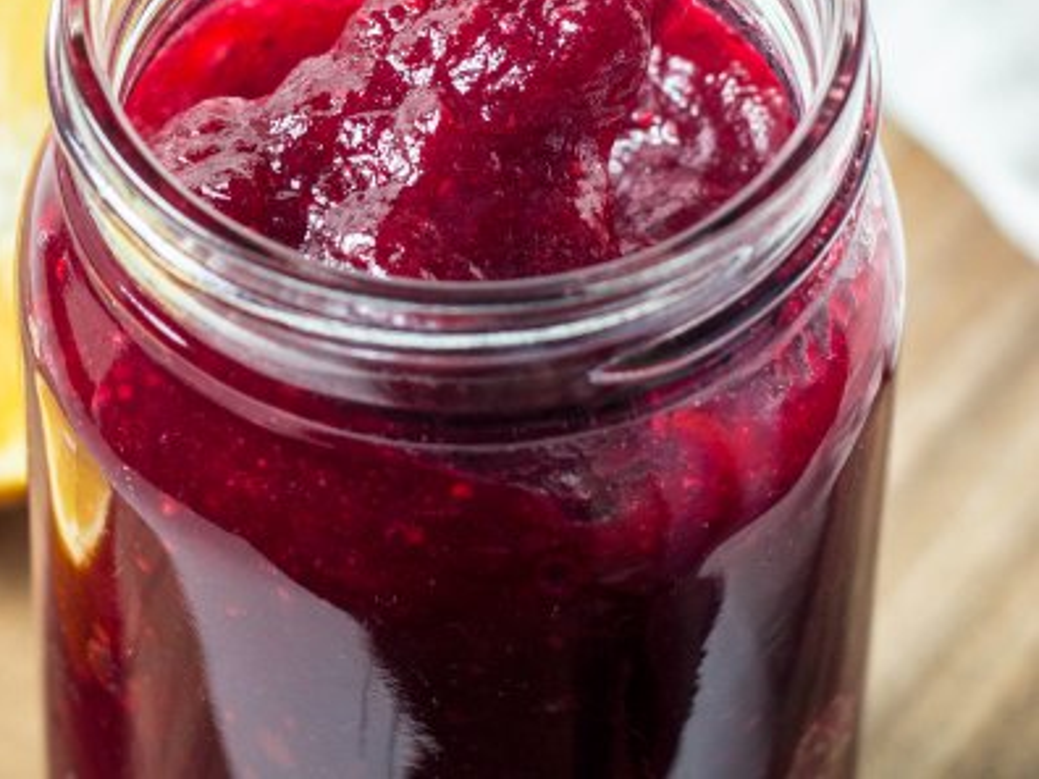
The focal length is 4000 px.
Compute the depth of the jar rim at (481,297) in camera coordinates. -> roughly 272 millimeters
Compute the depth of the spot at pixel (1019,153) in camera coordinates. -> roughly 436 millimeters
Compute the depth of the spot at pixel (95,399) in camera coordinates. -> roughly 296 millimeters
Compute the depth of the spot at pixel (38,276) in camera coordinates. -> roughly 306 millimeters
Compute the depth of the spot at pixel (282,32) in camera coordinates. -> roughly 317 millimeters
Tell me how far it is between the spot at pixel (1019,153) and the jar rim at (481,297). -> roughly 177 millimeters
